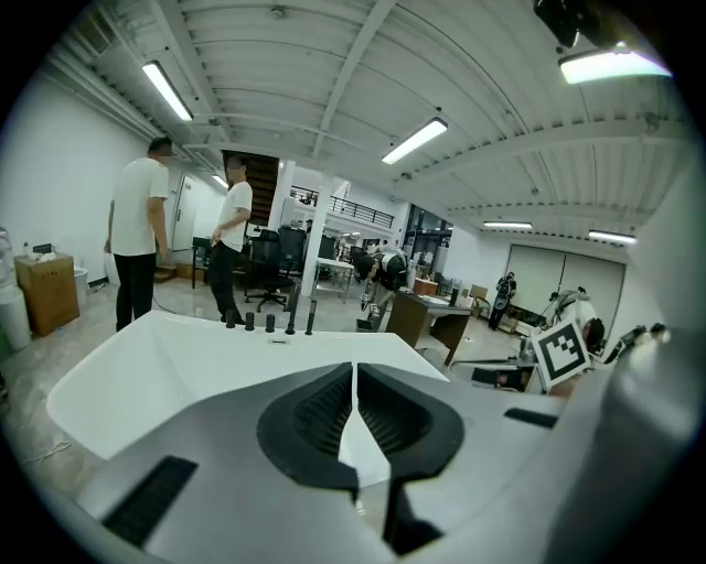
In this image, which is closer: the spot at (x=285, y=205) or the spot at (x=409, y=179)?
spot at (x=409, y=179)
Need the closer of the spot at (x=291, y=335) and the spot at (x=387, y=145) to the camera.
spot at (x=291, y=335)
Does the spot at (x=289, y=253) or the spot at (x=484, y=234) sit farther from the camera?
spot at (x=484, y=234)
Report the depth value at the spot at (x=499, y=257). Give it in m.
4.01
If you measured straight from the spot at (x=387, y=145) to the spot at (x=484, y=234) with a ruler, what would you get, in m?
4.30
